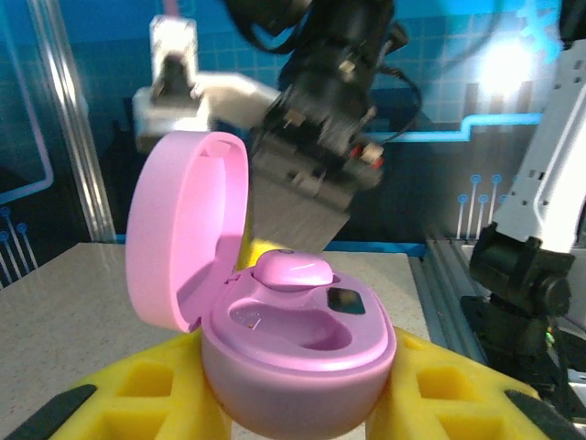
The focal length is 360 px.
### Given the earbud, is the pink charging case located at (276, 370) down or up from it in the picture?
down

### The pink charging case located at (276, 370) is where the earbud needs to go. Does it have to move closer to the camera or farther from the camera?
closer

